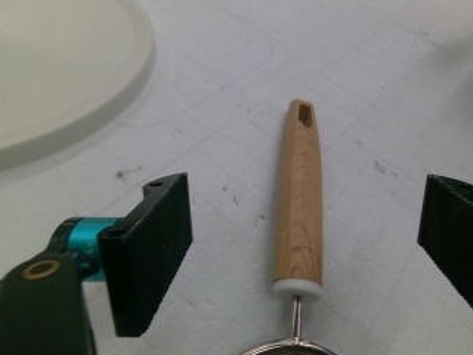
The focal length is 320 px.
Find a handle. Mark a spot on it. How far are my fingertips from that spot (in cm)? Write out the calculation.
Where the fingertips would meet: at (302, 198), depth ≈ 11.4 cm
Handle: at (299, 193), depth ≈ 15.2 cm
Ahead = object depth − fingertip depth = 15.2 − 11.4 = 3.8 cm
Right of the fingertips ≈ 0.2 cm
Down from the fingertips ≈ 0.0 cm
Straight-line distance = √(ahead² + right² + down²) = √(3.8² + 0.2² + 0.0²) = 3.8 cm
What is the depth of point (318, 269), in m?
0.132
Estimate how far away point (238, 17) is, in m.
0.272
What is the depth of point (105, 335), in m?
0.119
